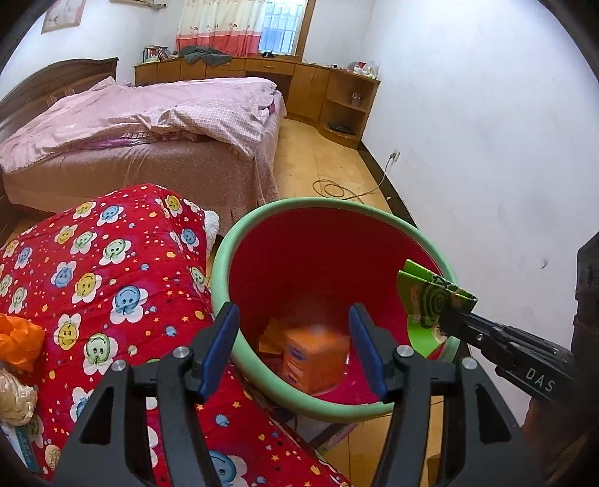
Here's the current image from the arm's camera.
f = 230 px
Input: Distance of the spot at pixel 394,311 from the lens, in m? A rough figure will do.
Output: 0.30
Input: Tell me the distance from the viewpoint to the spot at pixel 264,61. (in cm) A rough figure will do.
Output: 215
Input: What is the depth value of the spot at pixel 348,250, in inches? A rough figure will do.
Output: 12
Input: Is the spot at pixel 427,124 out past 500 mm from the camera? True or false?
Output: true
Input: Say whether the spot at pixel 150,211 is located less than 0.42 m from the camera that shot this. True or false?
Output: true
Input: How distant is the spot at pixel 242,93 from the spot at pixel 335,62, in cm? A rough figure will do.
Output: 232
